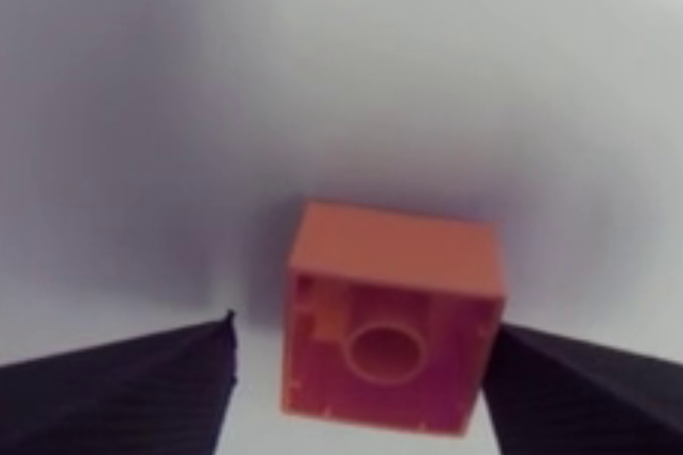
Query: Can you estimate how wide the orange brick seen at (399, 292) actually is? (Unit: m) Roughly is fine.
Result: Around 0.03m
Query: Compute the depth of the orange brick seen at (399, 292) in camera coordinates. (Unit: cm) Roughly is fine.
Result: Around 11cm
